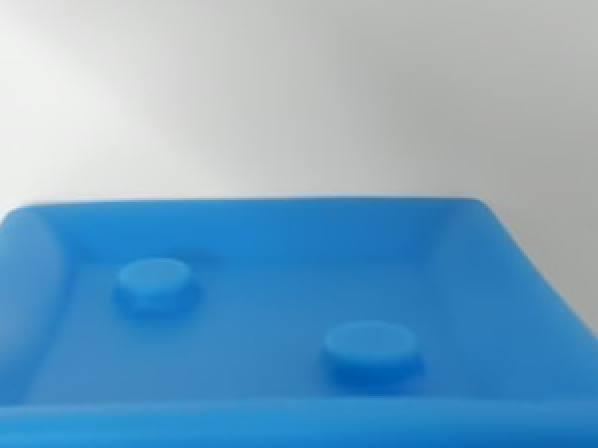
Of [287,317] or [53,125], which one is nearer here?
[287,317]

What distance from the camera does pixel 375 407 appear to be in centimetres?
6.9

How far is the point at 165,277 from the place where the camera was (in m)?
0.089

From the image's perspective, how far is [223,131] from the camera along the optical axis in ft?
0.355

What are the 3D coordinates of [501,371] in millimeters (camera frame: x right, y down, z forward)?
(15, 11, 76)

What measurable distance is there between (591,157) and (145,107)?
0.158 ft

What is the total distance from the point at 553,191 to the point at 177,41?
4.4cm

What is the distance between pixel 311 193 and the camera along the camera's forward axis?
0.110 metres

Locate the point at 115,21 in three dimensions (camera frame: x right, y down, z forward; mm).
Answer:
(-19, -21, 104)

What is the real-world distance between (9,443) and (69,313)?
22 mm

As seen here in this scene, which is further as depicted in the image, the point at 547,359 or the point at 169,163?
the point at 169,163

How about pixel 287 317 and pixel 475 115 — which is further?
pixel 475 115

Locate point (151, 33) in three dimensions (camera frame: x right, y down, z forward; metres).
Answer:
(-0.015, -0.020, 0.105)

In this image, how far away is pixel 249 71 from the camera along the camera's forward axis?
0.106m

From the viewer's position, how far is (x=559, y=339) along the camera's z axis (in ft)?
0.265

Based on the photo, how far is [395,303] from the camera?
3.51 inches

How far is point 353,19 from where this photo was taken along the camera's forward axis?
105 mm

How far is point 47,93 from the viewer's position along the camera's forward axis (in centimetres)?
10.6

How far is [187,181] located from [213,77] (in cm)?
1.2

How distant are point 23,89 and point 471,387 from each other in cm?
5.8
